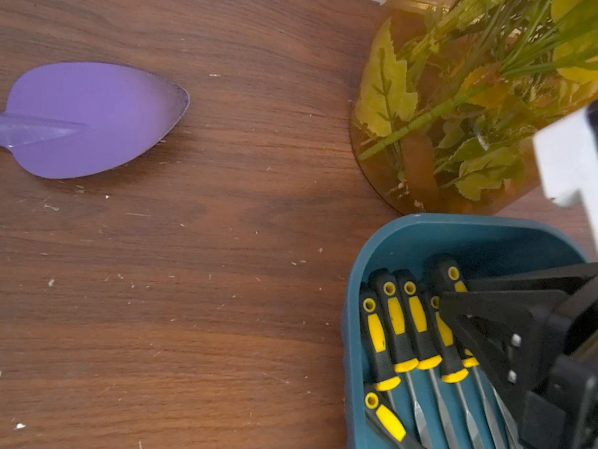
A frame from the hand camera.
Given the spot at (97, 61) and the spot at (305, 358), the farther one from the lens is the spot at (97, 61).
The distance between the lens and the spot at (196, 396) is 21 cm.
The depth of the spot at (347, 114) is 31 cm.
Of the spot at (518, 283) and the spot at (285, 326), the camera is closer to the spot at (518, 283).
A string stretched from the spot at (305, 358) to the spot at (347, 114) would measure 19 cm.
Along the camera's viewing axis, the spot at (120, 439) is 19 cm out.
